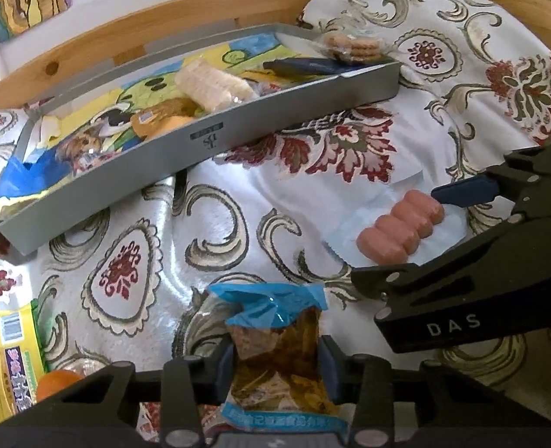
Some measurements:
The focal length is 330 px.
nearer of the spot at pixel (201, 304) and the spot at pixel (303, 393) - The spot at pixel (303, 393)
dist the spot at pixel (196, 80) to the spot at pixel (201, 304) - 7.8 inches
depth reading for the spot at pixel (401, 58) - 11.9 inches
